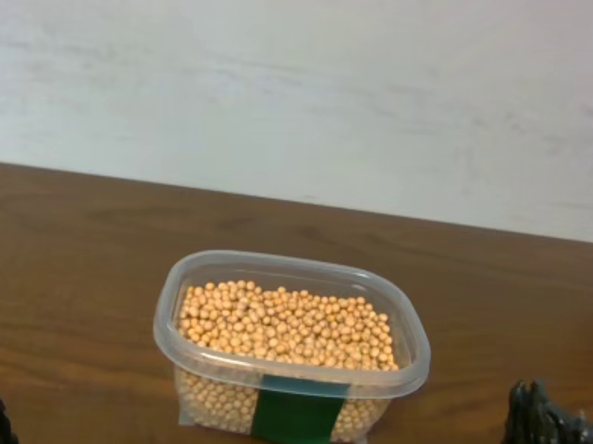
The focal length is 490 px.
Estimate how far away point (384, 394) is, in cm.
25.5
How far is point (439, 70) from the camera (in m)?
0.55
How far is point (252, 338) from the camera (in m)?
0.30
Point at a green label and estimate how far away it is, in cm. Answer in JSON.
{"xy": [294, 417], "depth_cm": 27.8}
